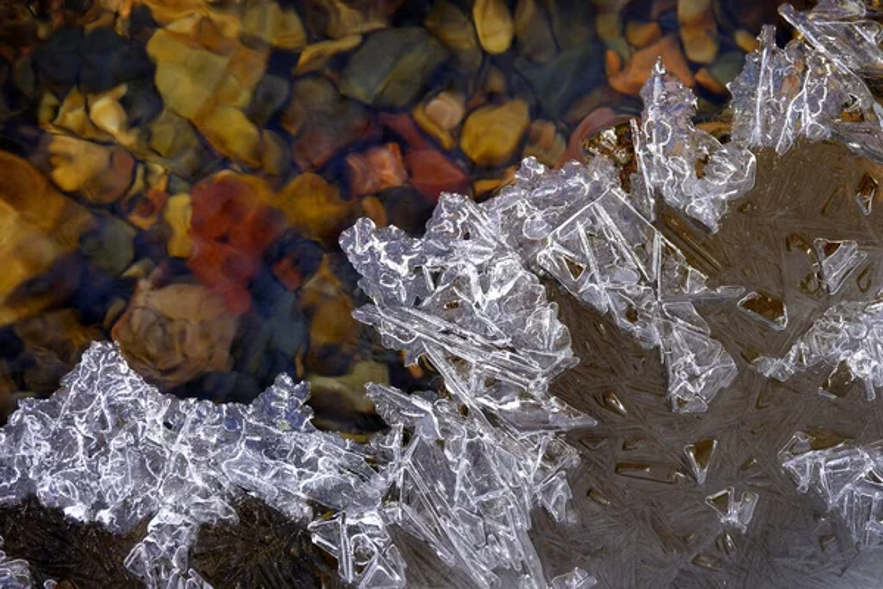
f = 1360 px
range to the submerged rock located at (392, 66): 77 centimeters
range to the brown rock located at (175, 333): 76 centimeters
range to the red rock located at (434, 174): 78 centimeters
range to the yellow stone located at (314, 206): 77 centimeters
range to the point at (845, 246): 78 centimeters
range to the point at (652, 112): 77 centimeters
